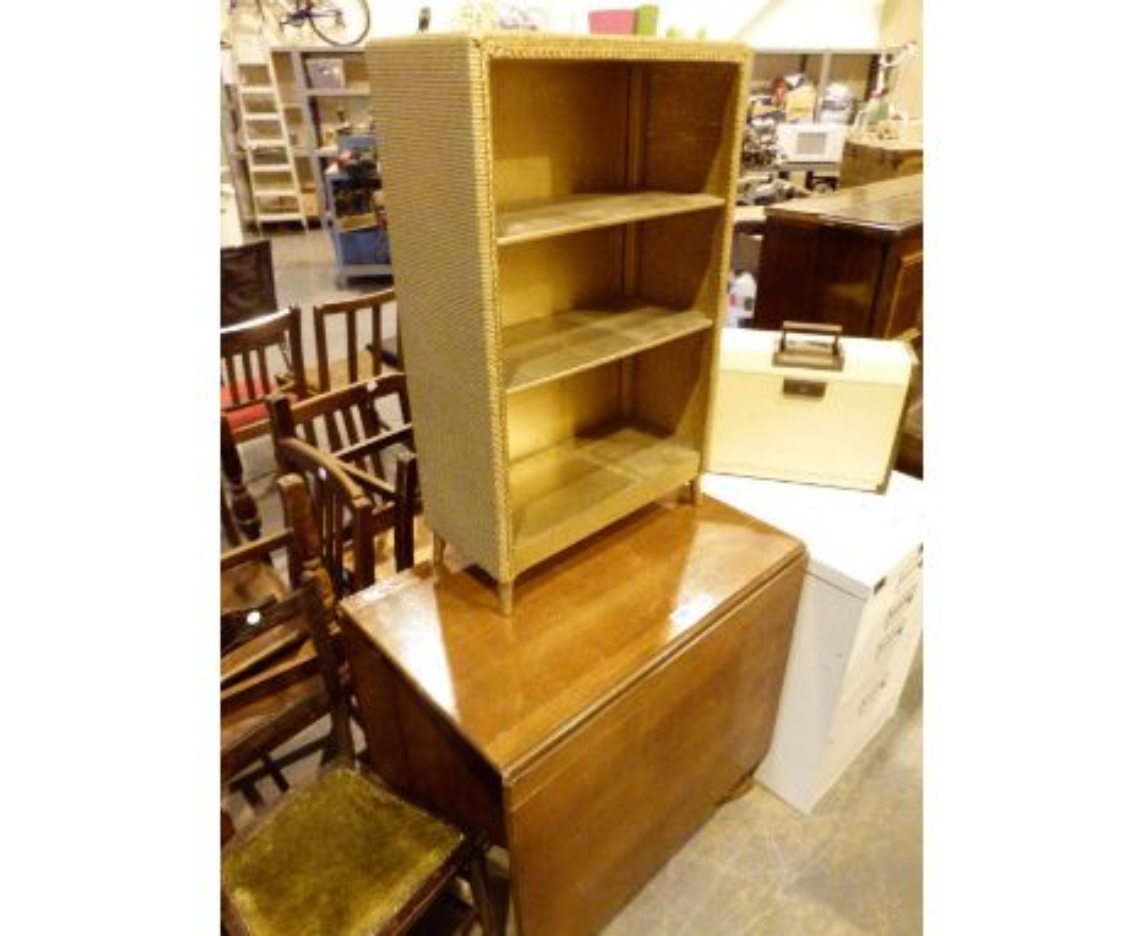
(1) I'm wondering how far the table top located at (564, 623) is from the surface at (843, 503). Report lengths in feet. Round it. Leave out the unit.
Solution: 2
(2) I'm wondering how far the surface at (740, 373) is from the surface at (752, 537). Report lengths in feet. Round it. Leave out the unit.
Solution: 1
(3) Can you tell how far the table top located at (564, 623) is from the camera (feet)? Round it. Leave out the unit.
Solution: 5
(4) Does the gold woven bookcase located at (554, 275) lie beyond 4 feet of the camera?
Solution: Yep
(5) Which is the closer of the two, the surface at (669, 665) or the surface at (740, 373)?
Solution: surface at (669, 665)
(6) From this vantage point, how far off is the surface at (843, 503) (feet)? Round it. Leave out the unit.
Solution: 6
